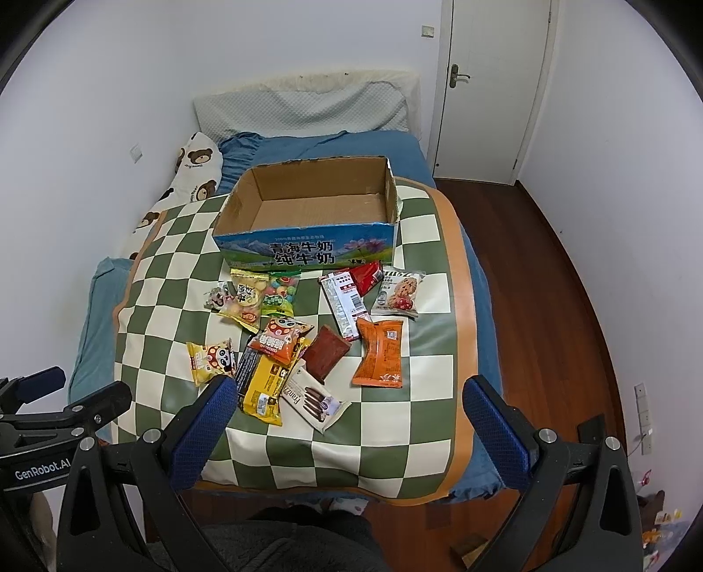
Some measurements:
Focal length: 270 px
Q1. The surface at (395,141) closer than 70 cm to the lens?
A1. nope

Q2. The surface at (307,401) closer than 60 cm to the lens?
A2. yep

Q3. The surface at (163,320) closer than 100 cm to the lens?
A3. yep

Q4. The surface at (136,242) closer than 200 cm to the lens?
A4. yep

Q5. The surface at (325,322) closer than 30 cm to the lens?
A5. nope

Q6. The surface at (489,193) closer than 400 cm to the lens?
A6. yep

